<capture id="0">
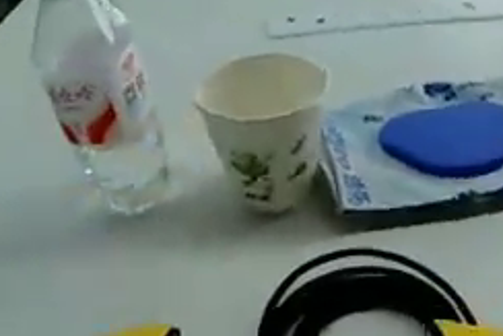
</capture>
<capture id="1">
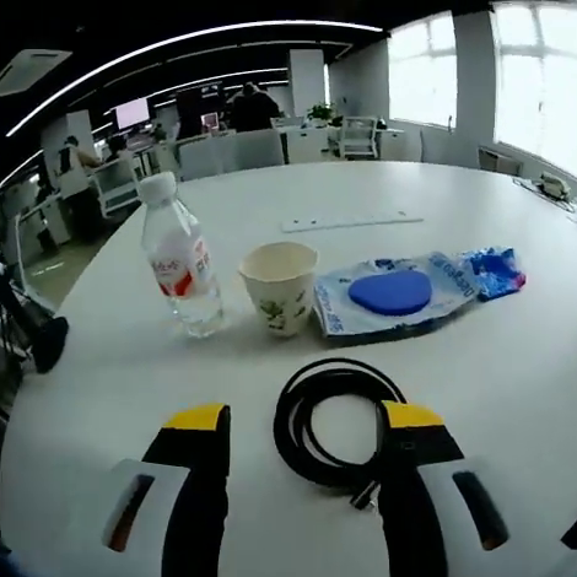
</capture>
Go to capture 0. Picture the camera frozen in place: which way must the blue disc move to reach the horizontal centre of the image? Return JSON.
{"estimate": "left"}
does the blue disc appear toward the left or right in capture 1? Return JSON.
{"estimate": "right"}
